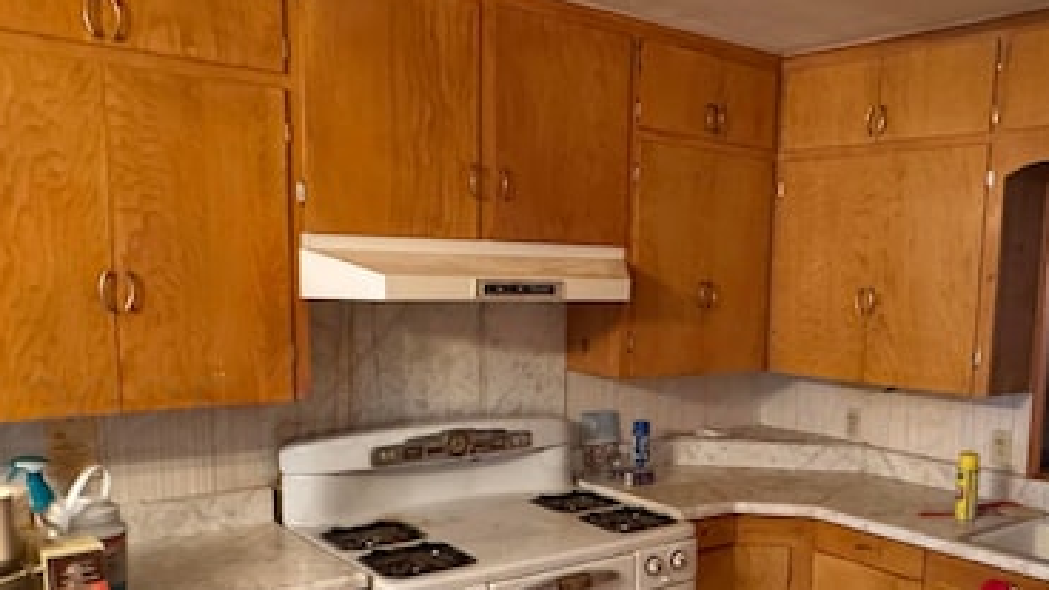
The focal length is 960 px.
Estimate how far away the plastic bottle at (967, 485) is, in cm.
303.3
